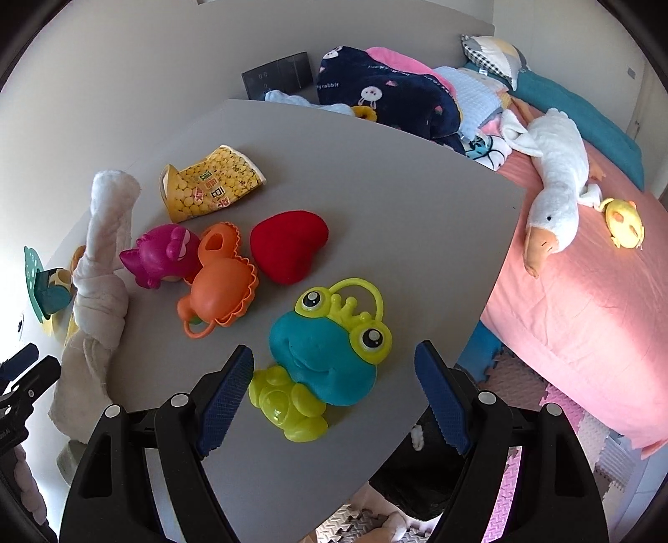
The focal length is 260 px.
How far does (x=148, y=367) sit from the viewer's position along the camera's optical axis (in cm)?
13.1

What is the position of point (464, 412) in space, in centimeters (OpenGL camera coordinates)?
(4.2, -4.2, -6.6)

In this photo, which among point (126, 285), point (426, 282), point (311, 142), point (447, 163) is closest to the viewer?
point (426, 282)

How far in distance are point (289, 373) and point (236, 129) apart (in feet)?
1.016

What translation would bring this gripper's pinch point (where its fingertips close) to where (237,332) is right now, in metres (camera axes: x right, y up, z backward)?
(-0.057, 0.007, -0.010)

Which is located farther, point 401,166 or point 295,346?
point 401,166

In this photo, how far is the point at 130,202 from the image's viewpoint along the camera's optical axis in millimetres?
133

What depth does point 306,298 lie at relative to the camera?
4.65 inches

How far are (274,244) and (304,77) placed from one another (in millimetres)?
529

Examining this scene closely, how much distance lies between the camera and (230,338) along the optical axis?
5.43 inches

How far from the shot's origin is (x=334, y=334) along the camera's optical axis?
0.107 metres

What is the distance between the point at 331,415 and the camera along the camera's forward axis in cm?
11.4

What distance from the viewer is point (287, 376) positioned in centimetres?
10.6

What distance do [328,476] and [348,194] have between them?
0.183 metres

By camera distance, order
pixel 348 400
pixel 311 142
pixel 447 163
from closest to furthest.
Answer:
pixel 348 400, pixel 447 163, pixel 311 142

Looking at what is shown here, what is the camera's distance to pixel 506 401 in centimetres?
68.5

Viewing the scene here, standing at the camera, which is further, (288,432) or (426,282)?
(426,282)

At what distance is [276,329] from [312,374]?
0.027 metres

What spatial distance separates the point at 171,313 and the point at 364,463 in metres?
0.151

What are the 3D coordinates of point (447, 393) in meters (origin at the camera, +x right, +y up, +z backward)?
(0.040, -0.040, -0.078)

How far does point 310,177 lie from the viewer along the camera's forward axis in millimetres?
199

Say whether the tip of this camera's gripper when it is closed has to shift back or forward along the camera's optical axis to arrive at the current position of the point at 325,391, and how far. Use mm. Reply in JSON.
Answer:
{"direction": "back", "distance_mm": 30}

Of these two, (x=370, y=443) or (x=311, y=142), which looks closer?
(x=370, y=443)

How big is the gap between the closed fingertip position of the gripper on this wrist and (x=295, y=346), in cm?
3.2

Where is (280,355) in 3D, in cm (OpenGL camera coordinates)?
(-2.4, -3.3, -10.9)

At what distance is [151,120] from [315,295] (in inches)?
16.70

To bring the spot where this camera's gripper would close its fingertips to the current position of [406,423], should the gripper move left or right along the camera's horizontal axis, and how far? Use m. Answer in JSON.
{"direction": "right", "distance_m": 0.035}
